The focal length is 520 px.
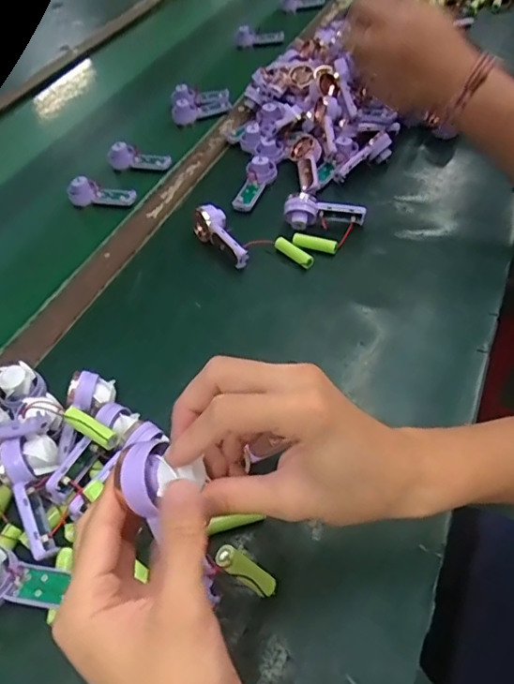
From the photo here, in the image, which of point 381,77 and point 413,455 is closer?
point 413,455

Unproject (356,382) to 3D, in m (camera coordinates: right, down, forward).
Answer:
(0.091, 0.037, 0.478)

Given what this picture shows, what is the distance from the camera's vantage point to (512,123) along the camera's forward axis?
0.501 m

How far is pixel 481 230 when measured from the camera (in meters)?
0.591

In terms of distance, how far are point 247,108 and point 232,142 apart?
97mm

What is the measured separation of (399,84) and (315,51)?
1.074 ft

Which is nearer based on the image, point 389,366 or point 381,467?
point 381,467

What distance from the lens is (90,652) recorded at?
224 millimetres

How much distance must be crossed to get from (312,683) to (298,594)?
0.052 meters

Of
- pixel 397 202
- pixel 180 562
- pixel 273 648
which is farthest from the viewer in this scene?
pixel 397 202

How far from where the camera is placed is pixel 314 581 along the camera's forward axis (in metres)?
0.364

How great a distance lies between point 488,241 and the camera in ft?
1.915

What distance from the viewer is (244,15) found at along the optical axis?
149.2 cm

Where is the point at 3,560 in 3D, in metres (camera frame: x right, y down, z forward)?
(-0.172, 0.148, 0.355)

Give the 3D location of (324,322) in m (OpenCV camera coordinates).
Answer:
(0.067, -0.019, 0.521)

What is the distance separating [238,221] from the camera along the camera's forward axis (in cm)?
65.5

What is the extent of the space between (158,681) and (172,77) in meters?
1.071

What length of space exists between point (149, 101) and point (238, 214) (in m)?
0.527

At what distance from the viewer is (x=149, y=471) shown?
0.271m

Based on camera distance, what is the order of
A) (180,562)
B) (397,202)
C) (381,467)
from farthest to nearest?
(397,202) > (381,467) > (180,562)

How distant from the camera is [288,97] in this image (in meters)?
0.759

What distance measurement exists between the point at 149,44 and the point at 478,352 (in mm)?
1248

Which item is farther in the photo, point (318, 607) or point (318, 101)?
point (318, 101)
